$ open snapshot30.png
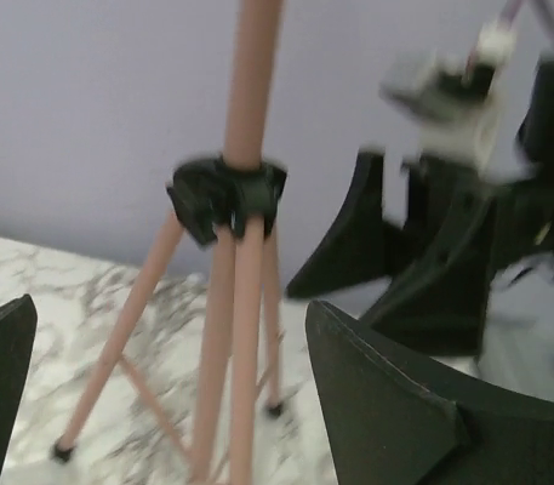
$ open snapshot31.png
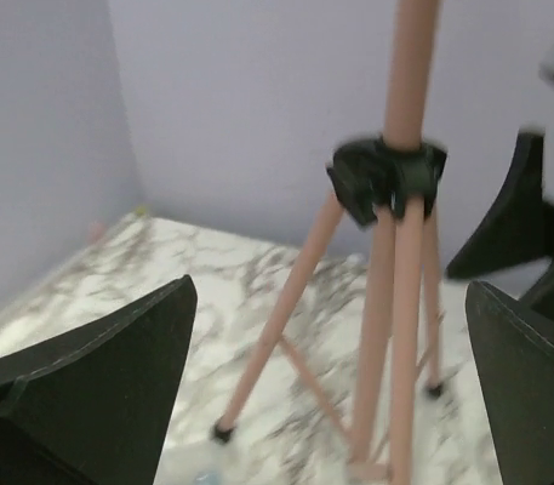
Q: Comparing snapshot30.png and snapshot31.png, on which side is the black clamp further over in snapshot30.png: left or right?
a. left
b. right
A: a
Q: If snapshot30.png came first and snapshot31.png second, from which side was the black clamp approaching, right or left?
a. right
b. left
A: b
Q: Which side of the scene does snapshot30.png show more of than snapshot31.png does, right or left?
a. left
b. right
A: b
